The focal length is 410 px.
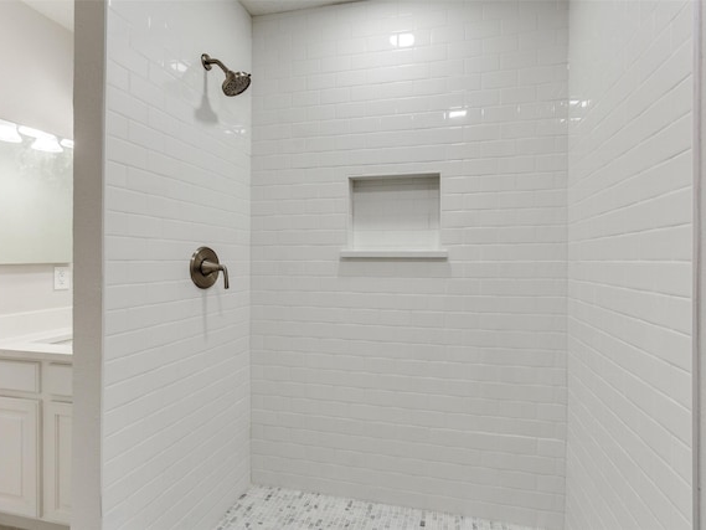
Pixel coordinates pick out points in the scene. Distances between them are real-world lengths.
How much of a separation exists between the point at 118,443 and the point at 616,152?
1.82m

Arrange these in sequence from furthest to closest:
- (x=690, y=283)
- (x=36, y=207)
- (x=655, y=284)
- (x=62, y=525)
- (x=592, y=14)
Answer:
(x=36, y=207), (x=62, y=525), (x=592, y=14), (x=655, y=284), (x=690, y=283)

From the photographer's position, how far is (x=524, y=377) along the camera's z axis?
5.94ft

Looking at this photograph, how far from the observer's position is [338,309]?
204cm

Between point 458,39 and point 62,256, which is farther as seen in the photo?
point 62,256

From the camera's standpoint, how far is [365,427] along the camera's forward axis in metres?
2.00

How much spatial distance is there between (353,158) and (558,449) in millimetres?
1639

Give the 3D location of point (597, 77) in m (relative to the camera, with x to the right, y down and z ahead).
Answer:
(0.85, -0.65, 1.39)

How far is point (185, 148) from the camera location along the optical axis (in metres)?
1.64

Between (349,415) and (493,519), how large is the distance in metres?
0.80

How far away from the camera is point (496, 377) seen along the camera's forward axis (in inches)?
72.6

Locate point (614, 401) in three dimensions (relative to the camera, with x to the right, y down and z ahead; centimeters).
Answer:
(80, 42, 123)

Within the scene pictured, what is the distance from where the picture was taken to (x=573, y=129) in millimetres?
1664

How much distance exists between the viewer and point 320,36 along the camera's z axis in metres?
2.04

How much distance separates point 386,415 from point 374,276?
26.7 inches

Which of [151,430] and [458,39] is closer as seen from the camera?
[151,430]

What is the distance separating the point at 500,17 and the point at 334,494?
2.40 metres

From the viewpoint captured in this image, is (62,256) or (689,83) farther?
(62,256)

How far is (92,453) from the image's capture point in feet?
4.16

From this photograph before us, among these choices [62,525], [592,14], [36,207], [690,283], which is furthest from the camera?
[36,207]

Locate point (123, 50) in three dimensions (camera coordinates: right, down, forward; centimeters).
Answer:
(-74, -69, 133)

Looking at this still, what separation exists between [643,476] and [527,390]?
2.55 ft

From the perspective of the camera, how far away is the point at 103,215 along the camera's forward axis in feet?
4.17
